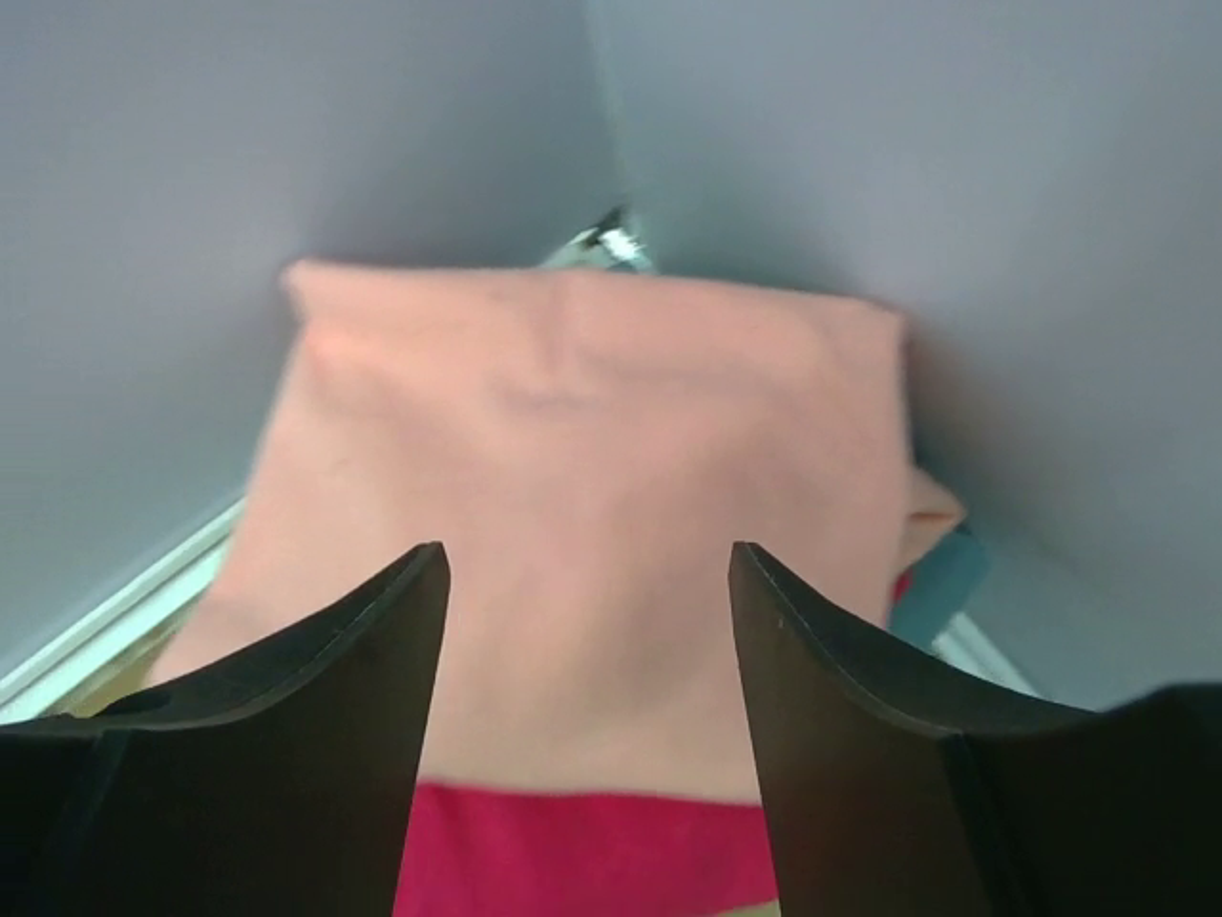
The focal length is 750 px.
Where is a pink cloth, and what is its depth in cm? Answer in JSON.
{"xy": [587, 428], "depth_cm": 27.7}
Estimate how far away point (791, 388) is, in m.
0.258
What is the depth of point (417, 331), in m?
0.297
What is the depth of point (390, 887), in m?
0.111
